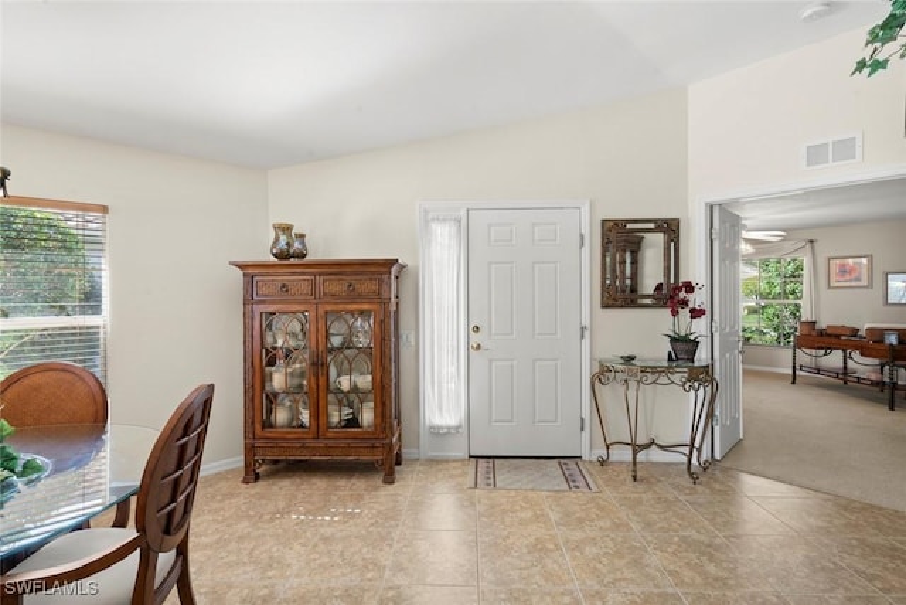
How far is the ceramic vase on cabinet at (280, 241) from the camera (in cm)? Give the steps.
Endpoints: (284, 223), (281, 260)
Real size ≈ 27.3 cm
Apparent size = √((284 - 281)² + (260 - 223)²) = 37 px
Focal length ≈ 460 px
Distance from the camera = focal length · real size / apparent size = 460 · 27.3 / 37 = 339.4 cm
